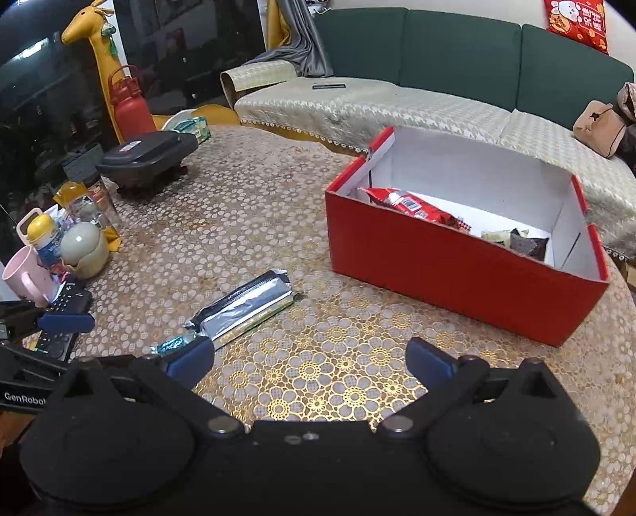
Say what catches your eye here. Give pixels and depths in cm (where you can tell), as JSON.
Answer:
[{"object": "yellow-capped bottle", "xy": [42, 238]}, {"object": "red box", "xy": [445, 262], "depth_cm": 23.6}, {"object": "grey-green round jar", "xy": [82, 248], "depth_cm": 34.9}, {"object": "pink mug", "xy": [26, 274]}, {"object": "green sofa", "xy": [437, 60], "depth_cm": 109.7}, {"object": "red packet", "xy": [406, 205]}]

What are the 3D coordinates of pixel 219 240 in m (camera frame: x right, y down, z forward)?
(-0.133, -0.042, 0.407)

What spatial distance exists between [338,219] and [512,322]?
20.0 centimetres

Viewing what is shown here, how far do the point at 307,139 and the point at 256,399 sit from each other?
1.19m

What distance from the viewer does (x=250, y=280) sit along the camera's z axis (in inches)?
13.60

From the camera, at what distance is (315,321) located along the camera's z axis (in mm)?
296

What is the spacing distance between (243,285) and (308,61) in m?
1.70

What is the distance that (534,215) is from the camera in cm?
33.6

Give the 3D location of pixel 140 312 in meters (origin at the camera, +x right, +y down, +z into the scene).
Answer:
(-0.218, 0.054, 0.329)

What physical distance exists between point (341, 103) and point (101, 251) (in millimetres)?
1024

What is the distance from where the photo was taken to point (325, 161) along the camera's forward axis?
53.8 cm

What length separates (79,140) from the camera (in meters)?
1.54

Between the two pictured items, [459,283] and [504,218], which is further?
[504,218]

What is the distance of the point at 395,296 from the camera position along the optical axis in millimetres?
305

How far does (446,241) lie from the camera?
22.0 cm

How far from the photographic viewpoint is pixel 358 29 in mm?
1240

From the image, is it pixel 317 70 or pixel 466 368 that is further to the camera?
pixel 317 70
